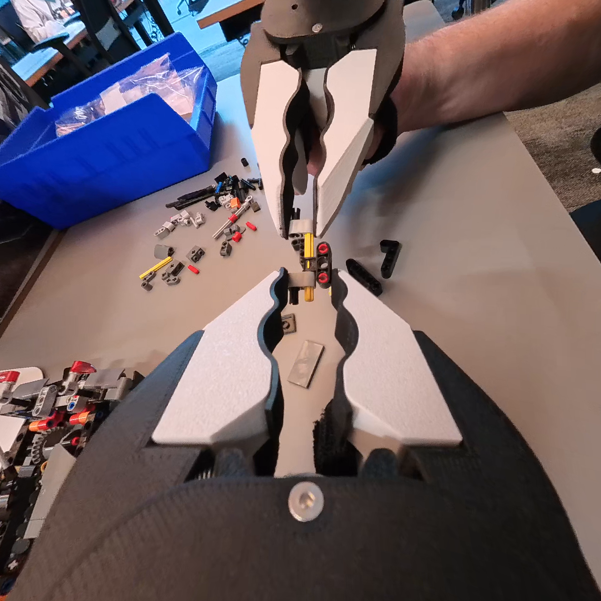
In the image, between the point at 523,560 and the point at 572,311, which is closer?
the point at 523,560

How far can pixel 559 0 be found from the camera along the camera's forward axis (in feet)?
0.726

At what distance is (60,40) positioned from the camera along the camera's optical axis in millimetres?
1617

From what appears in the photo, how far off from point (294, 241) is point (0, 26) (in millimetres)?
4168

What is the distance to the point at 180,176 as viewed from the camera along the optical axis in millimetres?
400

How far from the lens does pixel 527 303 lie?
17.6 centimetres

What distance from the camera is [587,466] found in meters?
0.131

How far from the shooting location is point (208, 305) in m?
0.268

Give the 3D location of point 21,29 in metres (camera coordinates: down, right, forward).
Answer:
(-2.274, -2.321, 2.499)

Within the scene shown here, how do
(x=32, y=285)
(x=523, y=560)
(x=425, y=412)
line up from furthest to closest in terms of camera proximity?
1. (x=32, y=285)
2. (x=425, y=412)
3. (x=523, y=560)

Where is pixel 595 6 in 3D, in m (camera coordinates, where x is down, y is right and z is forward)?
(-0.230, 0.231, 0.218)

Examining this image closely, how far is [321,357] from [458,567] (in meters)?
0.163

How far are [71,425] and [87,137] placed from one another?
1.018 feet

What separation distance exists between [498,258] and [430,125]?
0.163 m

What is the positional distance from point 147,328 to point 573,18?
44.5 centimetres

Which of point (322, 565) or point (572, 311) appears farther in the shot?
point (572, 311)

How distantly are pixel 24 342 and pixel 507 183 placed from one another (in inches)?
20.04

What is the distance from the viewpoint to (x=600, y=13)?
0.719ft

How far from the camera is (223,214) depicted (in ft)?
1.099

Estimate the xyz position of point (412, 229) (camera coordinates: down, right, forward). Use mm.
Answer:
(-59, 94, 235)

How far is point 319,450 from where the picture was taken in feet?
0.555

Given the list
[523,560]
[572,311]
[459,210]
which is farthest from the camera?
[459,210]
